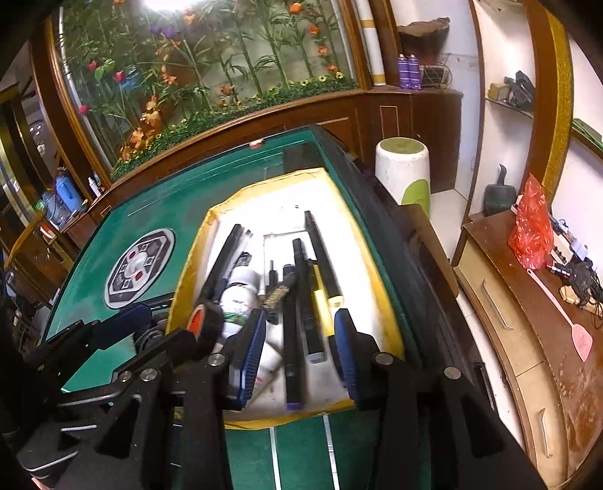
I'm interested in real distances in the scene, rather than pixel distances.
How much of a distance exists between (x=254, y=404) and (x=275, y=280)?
127mm

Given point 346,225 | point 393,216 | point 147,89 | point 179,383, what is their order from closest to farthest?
point 179,383 → point 346,225 → point 393,216 → point 147,89

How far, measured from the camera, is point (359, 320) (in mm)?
183

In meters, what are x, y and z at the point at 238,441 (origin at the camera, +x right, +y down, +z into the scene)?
(-0.052, 0.158, 0.142)

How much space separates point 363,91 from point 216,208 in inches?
47.05

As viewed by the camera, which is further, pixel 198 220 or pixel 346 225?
pixel 198 220

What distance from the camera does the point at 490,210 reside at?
880mm

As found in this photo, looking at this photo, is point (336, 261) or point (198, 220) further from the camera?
point (198, 220)

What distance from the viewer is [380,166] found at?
3.421 ft

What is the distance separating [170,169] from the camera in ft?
3.92

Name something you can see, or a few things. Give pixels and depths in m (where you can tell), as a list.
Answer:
- red bag (531,222)
- yellow-barrelled pen (320,298): 0.209 m
- round control panel (140,268): 0.344 m
- white stool (403,170): 0.954 m
- white bottle (241,294): 0.208 m

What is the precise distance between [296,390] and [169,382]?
11.2 cm

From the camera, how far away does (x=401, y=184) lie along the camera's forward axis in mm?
1009

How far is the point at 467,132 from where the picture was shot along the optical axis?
1006mm

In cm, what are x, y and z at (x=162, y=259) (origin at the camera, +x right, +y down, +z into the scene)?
(-23.1, 1.0, 34.0)

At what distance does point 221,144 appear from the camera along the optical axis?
1.16m

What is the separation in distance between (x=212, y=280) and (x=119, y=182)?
1526 millimetres

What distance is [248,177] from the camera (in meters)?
0.46
